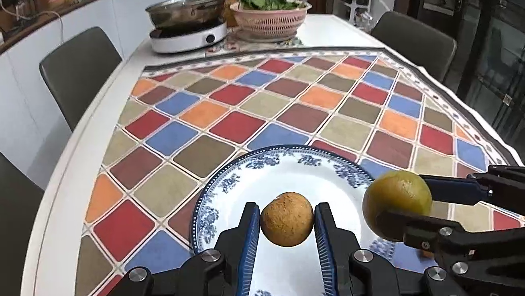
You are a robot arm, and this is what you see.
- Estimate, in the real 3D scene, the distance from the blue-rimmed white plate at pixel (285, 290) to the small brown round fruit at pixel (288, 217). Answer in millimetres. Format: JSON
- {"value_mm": 129}
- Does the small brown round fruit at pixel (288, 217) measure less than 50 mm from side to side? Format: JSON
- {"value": true}
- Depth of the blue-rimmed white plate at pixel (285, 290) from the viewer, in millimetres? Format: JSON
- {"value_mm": 197}
